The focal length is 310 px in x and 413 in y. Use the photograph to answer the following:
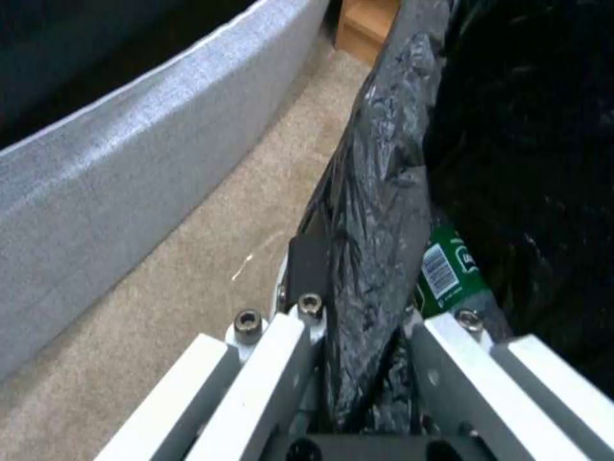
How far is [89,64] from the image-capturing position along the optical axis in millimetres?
281

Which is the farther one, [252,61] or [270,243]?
[270,243]

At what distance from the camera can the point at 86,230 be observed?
1.069 ft

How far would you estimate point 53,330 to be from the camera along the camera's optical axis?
36.5cm

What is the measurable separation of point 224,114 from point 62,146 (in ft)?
0.63

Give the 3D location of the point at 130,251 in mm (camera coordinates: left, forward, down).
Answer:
(232, 407, 22)

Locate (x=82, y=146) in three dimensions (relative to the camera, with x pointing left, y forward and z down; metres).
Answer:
(0.210, 0.290, -0.058)

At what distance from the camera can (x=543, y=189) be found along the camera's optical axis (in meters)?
0.21

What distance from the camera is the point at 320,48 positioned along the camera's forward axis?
2.460 ft

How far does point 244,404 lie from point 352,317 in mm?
39

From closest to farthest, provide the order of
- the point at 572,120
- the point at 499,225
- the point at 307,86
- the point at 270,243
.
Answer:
the point at 572,120 < the point at 499,225 < the point at 270,243 < the point at 307,86

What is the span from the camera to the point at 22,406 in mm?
340

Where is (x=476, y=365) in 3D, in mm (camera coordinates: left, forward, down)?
(-41, 75, 25)

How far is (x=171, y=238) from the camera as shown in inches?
18.29

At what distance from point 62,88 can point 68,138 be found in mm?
33

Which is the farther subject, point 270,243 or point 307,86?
point 307,86

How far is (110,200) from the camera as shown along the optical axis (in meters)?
0.33

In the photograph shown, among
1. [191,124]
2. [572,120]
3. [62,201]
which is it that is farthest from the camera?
[191,124]

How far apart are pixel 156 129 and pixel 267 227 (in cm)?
20.8

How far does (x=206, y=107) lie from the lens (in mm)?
385

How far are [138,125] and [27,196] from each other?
0.10m

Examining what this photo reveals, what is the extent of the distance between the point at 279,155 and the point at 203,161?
0.17 metres

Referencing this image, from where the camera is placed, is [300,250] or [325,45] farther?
[325,45]
